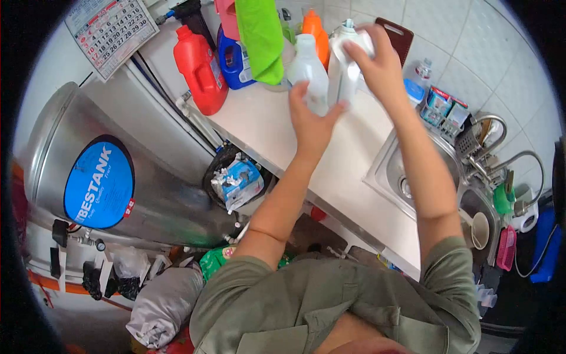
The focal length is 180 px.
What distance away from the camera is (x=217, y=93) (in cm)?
59.6

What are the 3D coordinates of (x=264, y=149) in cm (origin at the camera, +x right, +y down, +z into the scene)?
(-11.1, -14.8, 78.3)

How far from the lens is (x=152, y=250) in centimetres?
96.7

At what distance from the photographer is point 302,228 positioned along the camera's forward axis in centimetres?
123.4

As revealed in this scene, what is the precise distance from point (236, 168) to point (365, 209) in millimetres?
763

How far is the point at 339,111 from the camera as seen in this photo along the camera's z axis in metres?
0.271

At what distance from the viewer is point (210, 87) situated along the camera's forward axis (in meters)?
0.552

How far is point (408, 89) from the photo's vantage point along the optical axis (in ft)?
1.616

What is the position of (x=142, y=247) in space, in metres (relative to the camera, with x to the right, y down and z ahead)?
(-1.036, 0.456, 0.901)

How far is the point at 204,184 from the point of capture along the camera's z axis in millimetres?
952

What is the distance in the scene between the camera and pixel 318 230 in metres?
1.242

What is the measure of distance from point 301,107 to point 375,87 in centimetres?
12.7

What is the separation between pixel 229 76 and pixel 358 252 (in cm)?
132.5

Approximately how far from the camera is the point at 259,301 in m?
0.184

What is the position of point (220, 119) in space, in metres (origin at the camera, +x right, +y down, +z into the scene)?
(-0.305, -0.275, 0.716)
